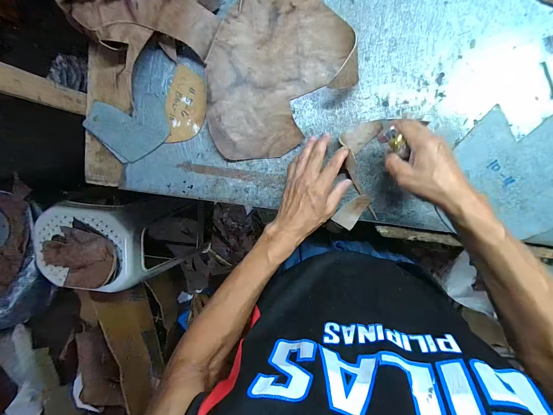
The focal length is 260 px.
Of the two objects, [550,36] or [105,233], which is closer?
[550,36]

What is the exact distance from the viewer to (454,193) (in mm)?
303

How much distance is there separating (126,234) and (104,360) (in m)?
0.533

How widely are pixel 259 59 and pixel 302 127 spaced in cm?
13.2

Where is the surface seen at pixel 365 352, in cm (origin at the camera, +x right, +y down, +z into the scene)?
(8.6, 13.9, 24.7)

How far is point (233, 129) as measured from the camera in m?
0.443

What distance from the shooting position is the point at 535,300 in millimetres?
271

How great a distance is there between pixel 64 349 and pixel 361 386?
1.416 m

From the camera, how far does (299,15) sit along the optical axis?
0.420m

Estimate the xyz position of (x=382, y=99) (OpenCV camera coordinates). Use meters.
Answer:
(0.176, -0.179, 0.428)

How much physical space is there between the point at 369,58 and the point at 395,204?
245 mm

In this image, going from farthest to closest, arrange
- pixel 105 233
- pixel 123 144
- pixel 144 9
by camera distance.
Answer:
1. pixel 105 233
2. pixel 123 144
3. pixel 144 9

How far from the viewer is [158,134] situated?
0.451m

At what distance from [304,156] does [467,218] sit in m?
0.225

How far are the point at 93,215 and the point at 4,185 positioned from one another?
14.98 inches

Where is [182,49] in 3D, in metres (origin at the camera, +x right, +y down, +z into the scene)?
(-0.158, -0.265, 0.435)

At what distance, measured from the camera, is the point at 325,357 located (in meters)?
0.245

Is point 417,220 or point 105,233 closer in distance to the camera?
point 417,220

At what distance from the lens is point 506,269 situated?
0.932ft

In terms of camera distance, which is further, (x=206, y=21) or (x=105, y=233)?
(x=105, y=233)

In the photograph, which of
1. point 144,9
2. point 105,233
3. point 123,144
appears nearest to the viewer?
point 144,9

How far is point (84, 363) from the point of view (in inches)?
40.05

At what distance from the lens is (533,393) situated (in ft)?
0.668
